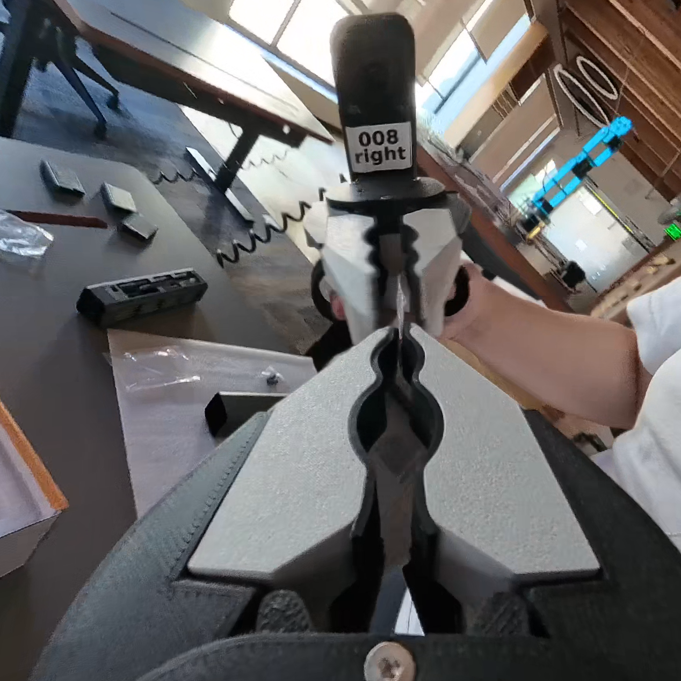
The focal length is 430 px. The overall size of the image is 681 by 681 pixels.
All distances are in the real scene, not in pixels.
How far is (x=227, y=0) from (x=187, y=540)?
158.96 inches

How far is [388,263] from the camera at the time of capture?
0.842 feet

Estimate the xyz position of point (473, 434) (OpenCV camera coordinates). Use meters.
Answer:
(0.028, 0.020, 0.085)

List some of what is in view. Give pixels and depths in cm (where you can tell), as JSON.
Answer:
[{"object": "black bar", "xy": [233, 411], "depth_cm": 53.1}, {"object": "small clear plastic bag", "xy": [399, 308]}, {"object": "white foam sheet", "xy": [156, 434], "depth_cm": 50.7}, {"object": "dark table", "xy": [27, 355], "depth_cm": 49.7}]

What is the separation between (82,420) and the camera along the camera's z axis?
0.477 metres

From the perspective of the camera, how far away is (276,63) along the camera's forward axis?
4.458 meters

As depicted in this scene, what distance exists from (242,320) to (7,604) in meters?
0.472

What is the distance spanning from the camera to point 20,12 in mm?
1547

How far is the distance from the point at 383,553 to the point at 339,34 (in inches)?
21.77

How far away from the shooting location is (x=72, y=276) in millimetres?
609

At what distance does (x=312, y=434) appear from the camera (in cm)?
9.0

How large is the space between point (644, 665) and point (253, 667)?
0.048m

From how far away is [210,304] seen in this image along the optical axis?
28.72 inches

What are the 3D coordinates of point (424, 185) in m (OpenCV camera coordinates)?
(0.054, -0.092, 0.265)

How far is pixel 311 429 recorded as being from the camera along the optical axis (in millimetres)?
92
